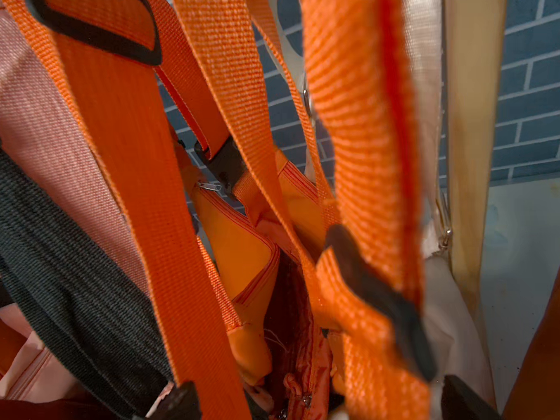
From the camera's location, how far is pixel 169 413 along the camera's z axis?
0.07m

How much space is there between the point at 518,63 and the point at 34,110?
49.7 cm

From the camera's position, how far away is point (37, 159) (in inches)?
5.57

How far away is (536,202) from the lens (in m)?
0.39

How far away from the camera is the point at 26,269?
0.14m

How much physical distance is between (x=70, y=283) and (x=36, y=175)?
1.93 inches

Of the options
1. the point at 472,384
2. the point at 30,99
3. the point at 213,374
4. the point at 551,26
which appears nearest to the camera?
the point at 213,374

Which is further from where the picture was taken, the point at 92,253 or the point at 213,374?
the point at 92,253

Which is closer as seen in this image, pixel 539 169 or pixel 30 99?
pixel 30 99

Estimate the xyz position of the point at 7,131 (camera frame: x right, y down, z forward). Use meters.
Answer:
(-0.117, -0.031, 0.139)

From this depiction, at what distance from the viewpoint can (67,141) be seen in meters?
0.14

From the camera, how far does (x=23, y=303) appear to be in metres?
0.15

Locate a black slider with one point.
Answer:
(383, 296)

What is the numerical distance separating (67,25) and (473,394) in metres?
0.16

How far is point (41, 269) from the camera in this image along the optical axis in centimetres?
14.4

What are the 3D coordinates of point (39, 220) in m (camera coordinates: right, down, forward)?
(-0.109, 0.005, 0.143)

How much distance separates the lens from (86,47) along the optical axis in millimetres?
97

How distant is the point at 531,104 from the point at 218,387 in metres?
0.52
